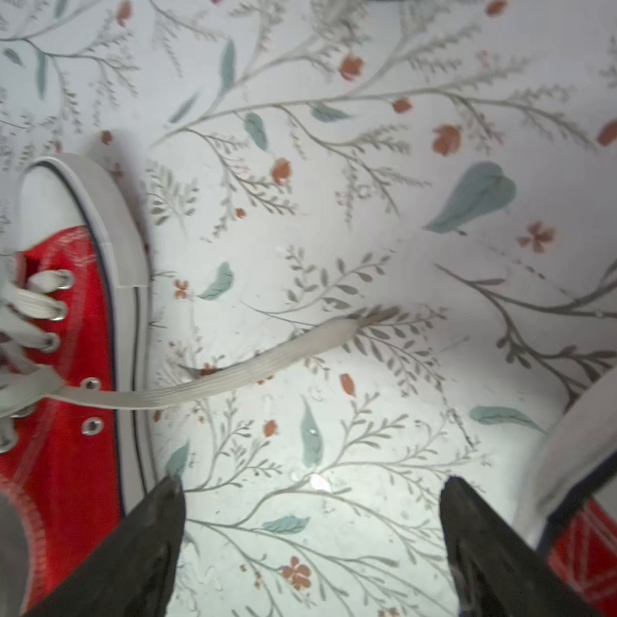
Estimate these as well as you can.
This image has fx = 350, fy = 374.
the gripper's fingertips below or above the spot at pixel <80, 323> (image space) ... Below
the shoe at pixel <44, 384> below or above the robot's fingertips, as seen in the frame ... Above
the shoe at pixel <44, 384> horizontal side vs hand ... Left
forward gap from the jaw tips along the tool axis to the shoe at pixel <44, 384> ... 66 mm
